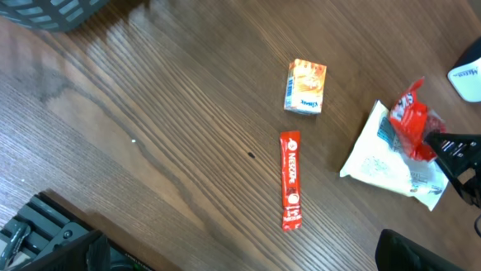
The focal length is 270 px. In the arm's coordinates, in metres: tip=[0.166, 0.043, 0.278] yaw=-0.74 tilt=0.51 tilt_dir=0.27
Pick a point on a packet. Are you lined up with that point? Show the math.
Packet: at (412, 120)
Spot straight below the gripper: (182, 166)
Gap right in the image ≈ 0.332 m
Gap up in the image ≈ 0.071 m
Image right, in the arm's axes = (cos(yaw), sin(yaw)) = (cos(-0.74), sin(-0.74)) = (0.738, -0.674)
Image up, in the arm's axes = (-sin(yaw), cos(yaw)) = (0.674, 0.738)
Move = gap right × image right + gap up × image up = 0.332 × (0.738, -0.674) + 0.071 × (0.674, 0.738) = (0.293, -0.171) m
Target = tip + move = (0.166, 0.043) + (0.293, -0.171) = (0.459, -0.128) m
Distance to move = √(0.293² + (-0.171)²) = 0.339 m
Lined up (within 0.02 m)? 0.339 ≥ 0.02, so no
